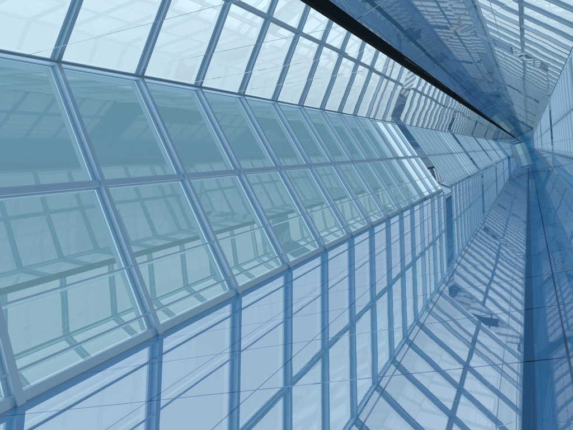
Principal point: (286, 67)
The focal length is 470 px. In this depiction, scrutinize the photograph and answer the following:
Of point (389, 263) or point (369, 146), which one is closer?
point (389, 263)

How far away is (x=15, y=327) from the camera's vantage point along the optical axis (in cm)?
4921

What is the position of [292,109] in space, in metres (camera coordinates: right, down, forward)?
(0.48, 3.47, 38.97)

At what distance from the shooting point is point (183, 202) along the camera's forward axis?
4412 cm

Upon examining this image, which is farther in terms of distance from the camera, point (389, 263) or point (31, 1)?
point (389, 263)

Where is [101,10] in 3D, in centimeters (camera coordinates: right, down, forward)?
(-228, -69, 584)

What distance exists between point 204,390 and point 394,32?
20.8 ft

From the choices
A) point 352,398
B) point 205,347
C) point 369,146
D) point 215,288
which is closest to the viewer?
point 352,398

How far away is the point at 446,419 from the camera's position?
88.6 inches

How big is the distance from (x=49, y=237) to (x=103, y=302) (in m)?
9.48

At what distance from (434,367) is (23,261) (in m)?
59.4

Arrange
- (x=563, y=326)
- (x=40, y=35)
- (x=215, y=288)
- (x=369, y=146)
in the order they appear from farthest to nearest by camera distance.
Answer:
1. (x=215, y=288)
2. (x=369, y=146)
3. (x=40, y=35)
4. (x=563, y=326)

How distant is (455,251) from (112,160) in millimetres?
48912

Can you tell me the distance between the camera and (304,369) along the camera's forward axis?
3.48 m

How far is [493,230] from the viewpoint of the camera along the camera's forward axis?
7.63m

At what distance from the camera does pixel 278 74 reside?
10.8 metres

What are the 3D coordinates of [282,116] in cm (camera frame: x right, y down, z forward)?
(-13, 155, 1501)

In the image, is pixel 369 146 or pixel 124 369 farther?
pixel 369 146

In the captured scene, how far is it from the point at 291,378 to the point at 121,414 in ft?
4.48

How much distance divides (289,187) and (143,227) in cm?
3925

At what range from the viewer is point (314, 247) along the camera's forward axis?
108 feet

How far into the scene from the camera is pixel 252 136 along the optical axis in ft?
131

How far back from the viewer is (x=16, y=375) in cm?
474
